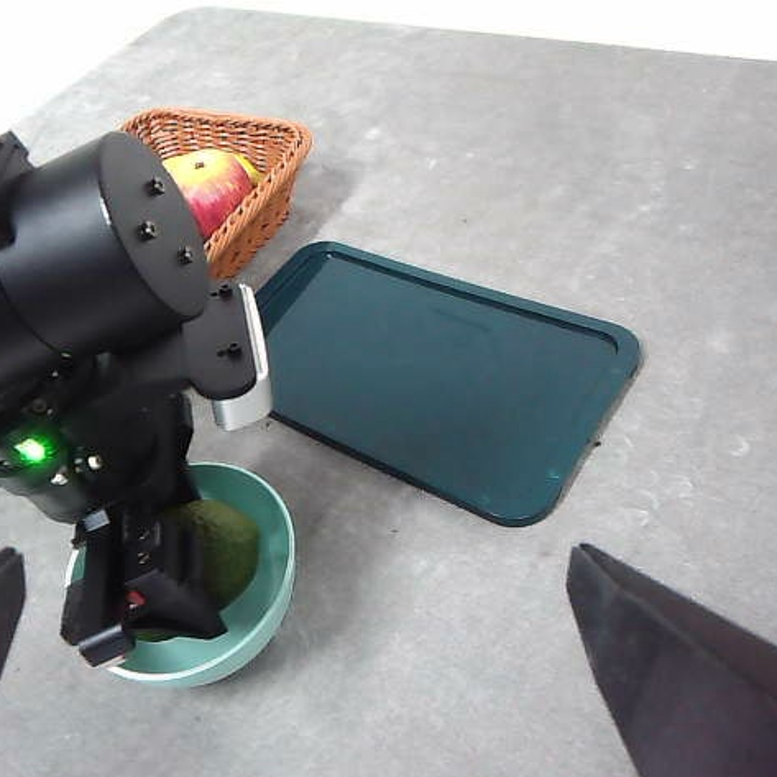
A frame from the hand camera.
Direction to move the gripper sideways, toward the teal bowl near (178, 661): left.
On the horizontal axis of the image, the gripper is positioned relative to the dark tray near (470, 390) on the left.
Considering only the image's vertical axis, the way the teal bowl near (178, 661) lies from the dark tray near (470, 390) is down.
